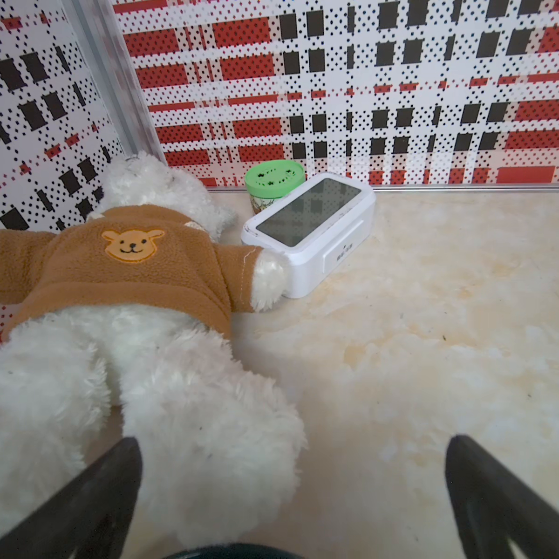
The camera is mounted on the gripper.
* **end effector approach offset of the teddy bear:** 112 mm
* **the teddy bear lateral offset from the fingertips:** left 103 mm
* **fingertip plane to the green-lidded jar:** 320 mm
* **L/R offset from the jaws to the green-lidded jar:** left 20 mm
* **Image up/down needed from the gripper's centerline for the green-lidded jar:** up
